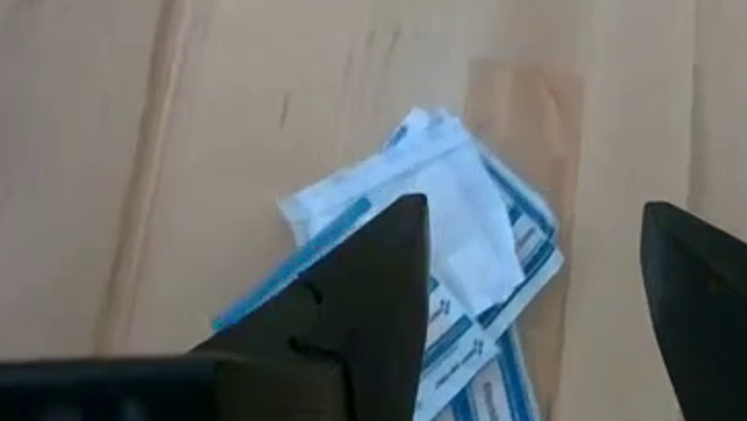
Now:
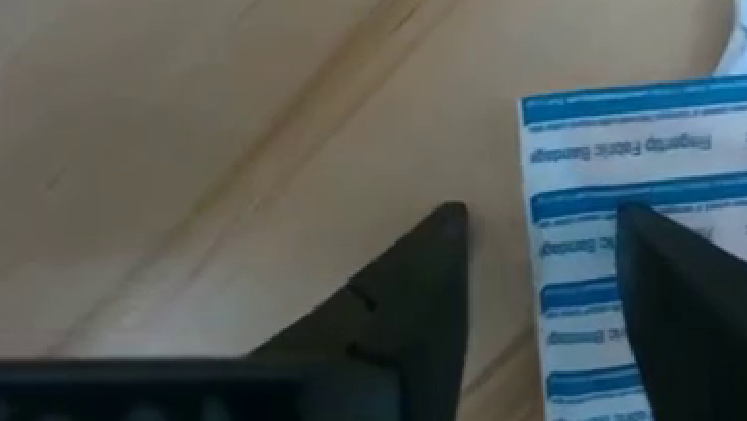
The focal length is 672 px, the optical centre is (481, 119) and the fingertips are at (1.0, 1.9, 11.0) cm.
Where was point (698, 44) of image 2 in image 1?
[279, 237]
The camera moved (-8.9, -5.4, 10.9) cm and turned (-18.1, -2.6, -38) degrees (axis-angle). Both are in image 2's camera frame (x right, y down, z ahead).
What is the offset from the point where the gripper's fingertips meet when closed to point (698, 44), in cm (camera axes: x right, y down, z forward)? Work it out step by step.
Match in image 1: (279, 237)
Lens distortion: small
With the camera's turn undone = (279, 237) rotated by (18.1, 2.6, 38) degrees = (344, -104)
Shift in x = 344 - 698 = -354 px
Pixels from centre = 344 - 481 = -137 px
Depth = (focal length * move right - pixels from centre * move ahead) / shift = (672 * (-8.9) - (-137) * 10.9) / (-354) = (-5980.8 - (-1493.3)) / (-354) = -4487.5 / (-354) = 12.7 cm
Right of the camera = (x - centre x) * depth / focal length = (698 - 481) * 12.7 / 672 = 4.1 cm
Down from the camera = (y - centre y) * depth / focal length = (44 - 119) * 12.7 / 672 = -1.4 cm
Offset = (right, down, depth) - fingertips = (4.1, -1.4, 12.7) - (1.0, 1.9, 11.0) = (3.1, -3.3, 1.7) cm
Between the fingers? no
